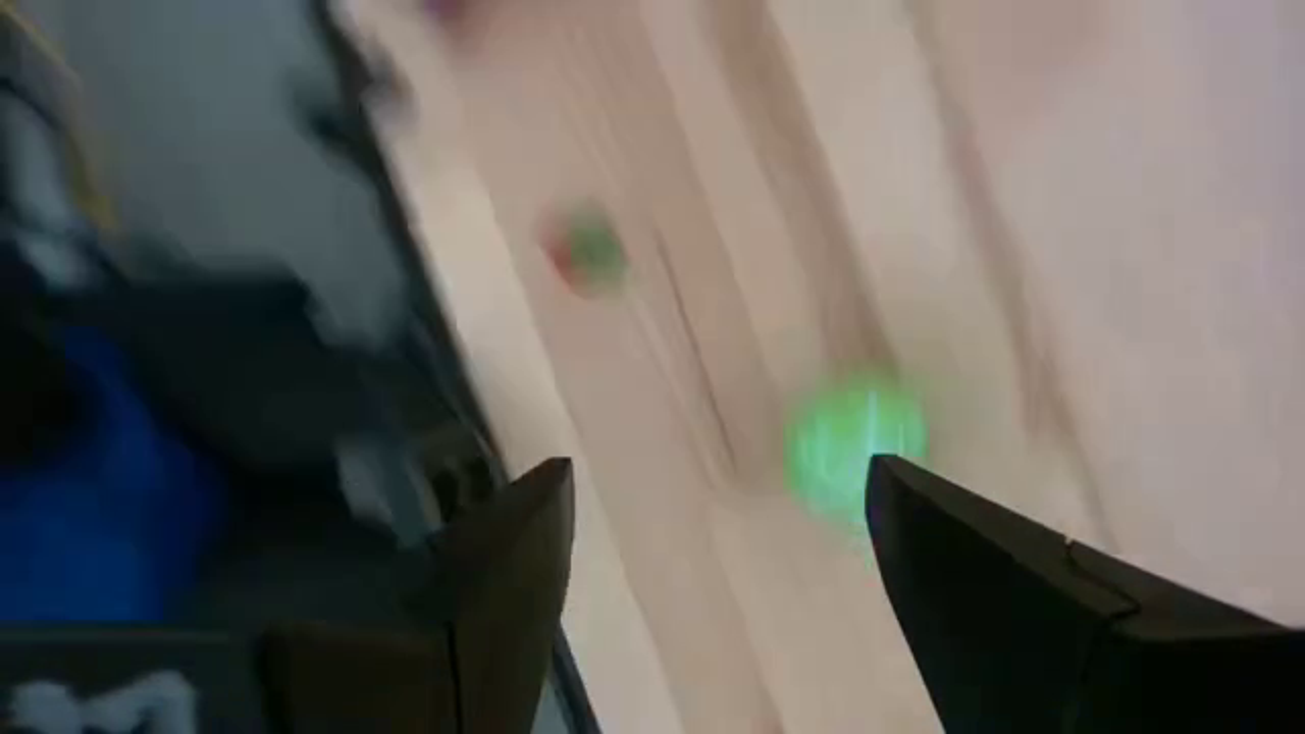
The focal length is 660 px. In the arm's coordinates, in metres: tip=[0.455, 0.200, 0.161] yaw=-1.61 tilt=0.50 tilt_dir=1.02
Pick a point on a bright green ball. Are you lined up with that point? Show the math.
Bright green ball: pixel (863, 418)
Going straight down, the gripper lands at: (846, 386)
Gap right in the image ≈ 0.007 m
Gap up in the image ≈ -0.009 m
Image right, in the arm's axes = (cos(yaw), sin(yaw)) = (cos(-1.61), sin(-1.61)) = (-0.039, -0.999)
Image up, in the arm's axes = (-sin(yaw), cos(yaw)) = (0.999, -0.039)
Move = gap right × image right + gap up × image up = 0.007 × (-0.039, -0.999) + (-0.009) × (0.999, -0.039) = (-0.009, -0.007) m
Goal = tip + move = (0.455, 0.200) + (-0.009, -0.007) = (0.446, 0.193) m
Length of the move = √((-0.009)² + (-0.007)²) = 0.011 m
Lined up (within 0.02 m)? 0.011 < 0.02, so yes
